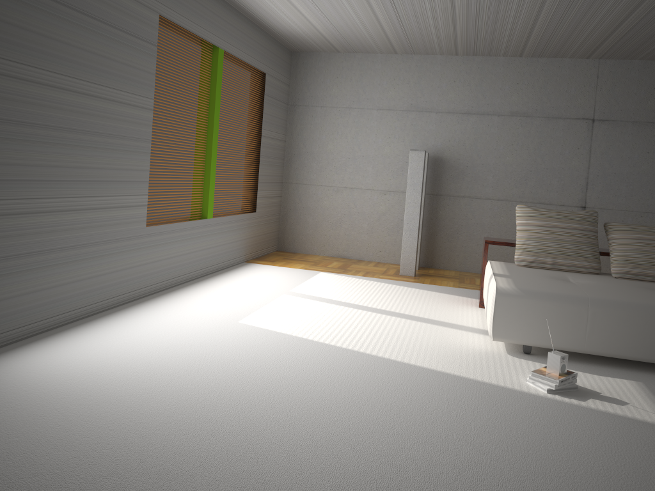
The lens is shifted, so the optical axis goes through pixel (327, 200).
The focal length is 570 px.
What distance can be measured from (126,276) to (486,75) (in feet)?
18.8

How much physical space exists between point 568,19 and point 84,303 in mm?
5547

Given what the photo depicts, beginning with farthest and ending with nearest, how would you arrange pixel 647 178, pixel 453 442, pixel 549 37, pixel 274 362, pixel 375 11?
pixel 647 178 > pixel 549 37 > pixel 375 11 > pixel 274 362 > pixel 453 442

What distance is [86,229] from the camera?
4.37 m

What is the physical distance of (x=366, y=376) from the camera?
3.65 meters

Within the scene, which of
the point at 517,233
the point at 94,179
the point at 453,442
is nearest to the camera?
the point at 453,442

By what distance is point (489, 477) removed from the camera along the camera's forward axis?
2.50 metres

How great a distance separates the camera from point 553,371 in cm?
368

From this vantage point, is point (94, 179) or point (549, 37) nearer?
point (94, 179)

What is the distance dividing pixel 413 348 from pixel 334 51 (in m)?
5.50

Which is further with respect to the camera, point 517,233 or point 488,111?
point 488,111

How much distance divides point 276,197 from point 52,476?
6.58 metres

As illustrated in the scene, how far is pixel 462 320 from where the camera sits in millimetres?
5329

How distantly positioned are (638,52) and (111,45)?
641 centimetres

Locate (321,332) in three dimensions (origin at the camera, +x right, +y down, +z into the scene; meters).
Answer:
(-0.05, 1.07, 4.56)

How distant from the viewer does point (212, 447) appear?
258cm

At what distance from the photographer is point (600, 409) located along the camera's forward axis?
3.39 m

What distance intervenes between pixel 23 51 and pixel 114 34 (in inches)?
39.2

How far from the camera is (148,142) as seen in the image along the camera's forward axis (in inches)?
201

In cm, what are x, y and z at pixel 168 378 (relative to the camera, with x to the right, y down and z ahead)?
(-94, 106, 336)

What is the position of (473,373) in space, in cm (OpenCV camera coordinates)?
(100, 118, 385)

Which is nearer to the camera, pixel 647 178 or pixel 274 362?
pixel 274 362

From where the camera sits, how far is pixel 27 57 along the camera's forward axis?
3.65m
